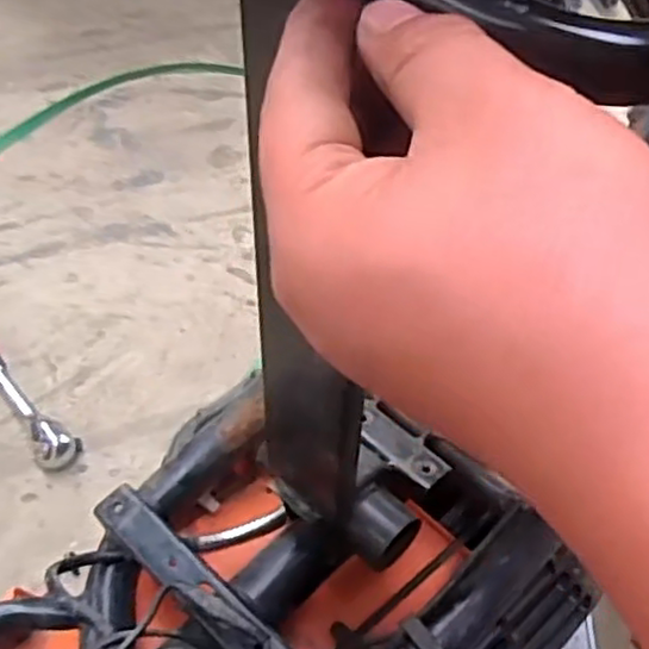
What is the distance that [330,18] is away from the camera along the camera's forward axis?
0.198 meters

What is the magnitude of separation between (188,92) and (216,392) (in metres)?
0.541

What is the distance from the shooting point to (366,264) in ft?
0.474

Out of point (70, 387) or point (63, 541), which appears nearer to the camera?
point (63, 541)

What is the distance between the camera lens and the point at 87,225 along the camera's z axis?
3.403 feet

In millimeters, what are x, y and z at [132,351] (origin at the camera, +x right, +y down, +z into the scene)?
(-212, 31, 915)

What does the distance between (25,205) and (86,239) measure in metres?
0.108

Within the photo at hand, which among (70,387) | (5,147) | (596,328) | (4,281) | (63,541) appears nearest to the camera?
(596,328)

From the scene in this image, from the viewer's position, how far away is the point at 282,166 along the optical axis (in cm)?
16.9

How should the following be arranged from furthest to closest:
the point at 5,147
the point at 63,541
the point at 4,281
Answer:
the point at 5,147
the point at 4,281
the point at 63,541

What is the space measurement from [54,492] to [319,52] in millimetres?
702

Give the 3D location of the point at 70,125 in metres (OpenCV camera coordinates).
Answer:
(-0.345, -0.271, 1.156)

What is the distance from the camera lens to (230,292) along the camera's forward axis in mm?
973

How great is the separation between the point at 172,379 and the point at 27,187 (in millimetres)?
374

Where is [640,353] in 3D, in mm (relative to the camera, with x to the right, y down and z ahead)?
(49, 4, 120)

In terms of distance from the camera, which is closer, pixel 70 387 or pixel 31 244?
pixel 70 387

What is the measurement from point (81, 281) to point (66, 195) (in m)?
0.160

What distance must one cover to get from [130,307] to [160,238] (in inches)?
4.47

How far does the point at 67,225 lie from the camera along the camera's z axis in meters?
1.039

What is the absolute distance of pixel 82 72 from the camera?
1.259m

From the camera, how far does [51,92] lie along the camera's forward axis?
1222 millimetres

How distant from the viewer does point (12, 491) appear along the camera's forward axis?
802 mm
